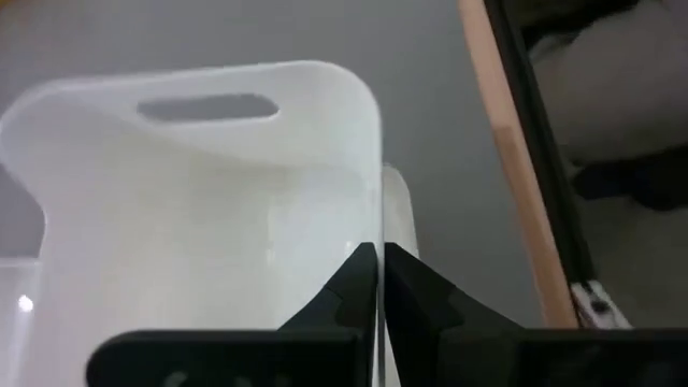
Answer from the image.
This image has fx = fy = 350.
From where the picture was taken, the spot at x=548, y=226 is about 272 mm away.
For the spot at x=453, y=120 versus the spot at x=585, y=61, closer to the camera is the spot at x=453, y=120.
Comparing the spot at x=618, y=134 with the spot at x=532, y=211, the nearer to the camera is the spot at x=532, y=211.
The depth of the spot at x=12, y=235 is 336 mm.
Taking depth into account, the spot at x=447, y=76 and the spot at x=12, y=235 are 437 mm apart.
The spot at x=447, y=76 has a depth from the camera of 297 mm.
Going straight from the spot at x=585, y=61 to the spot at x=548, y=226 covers 267 mm.
